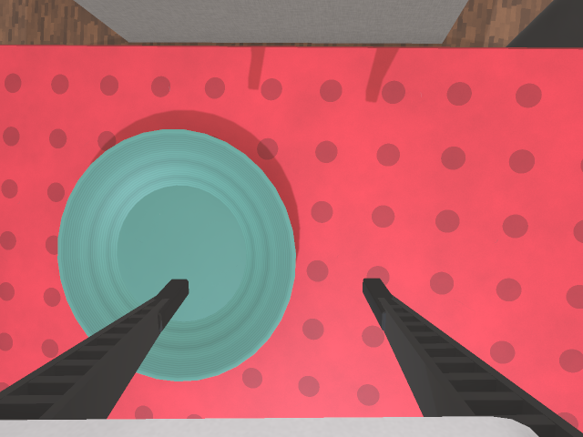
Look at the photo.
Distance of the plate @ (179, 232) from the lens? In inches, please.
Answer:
12
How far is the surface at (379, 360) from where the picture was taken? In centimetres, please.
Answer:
29
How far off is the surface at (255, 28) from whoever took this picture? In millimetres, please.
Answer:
941
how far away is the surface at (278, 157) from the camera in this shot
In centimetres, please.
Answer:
29
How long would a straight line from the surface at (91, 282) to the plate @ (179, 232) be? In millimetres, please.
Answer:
91
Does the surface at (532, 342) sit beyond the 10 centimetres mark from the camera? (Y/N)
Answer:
Y.
